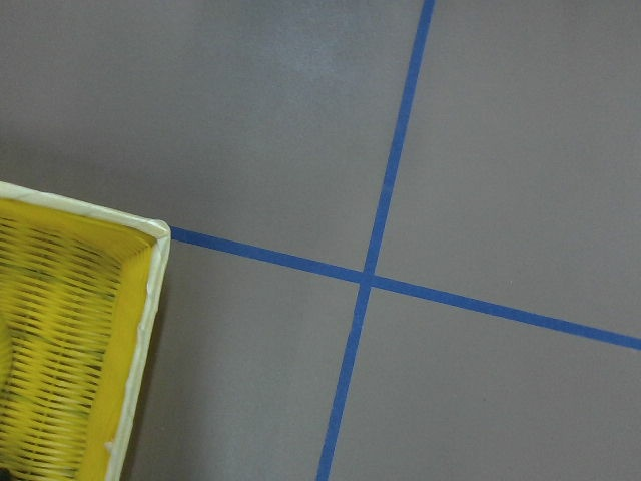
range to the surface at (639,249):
44.5 cm
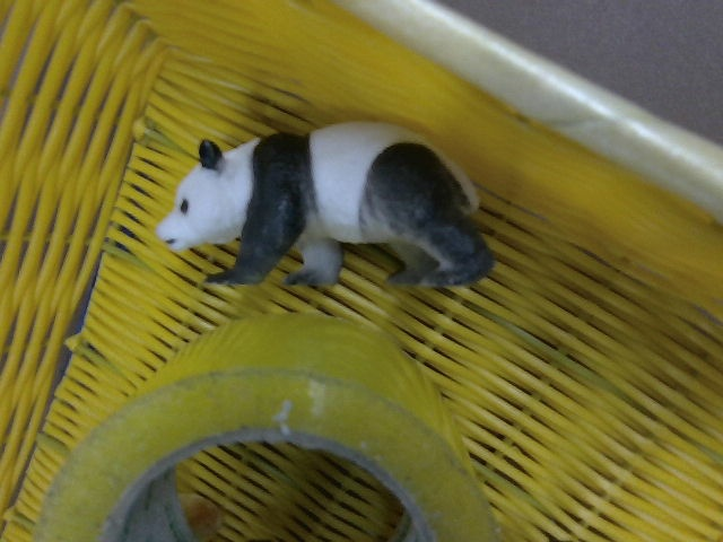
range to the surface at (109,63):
15.5 cm
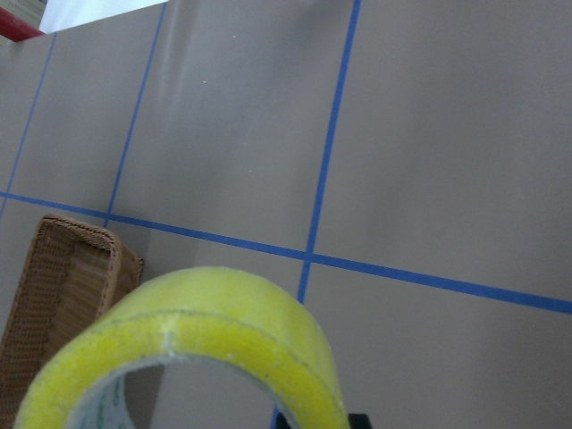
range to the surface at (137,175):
67.1 cm
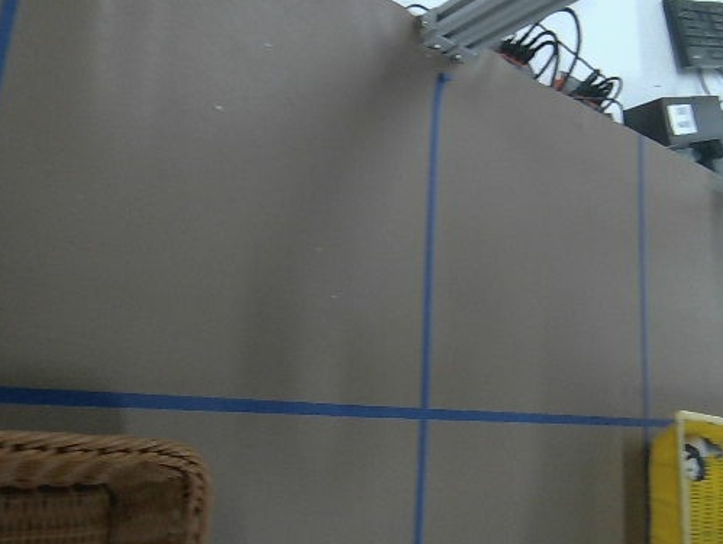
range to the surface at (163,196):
56.6 cm
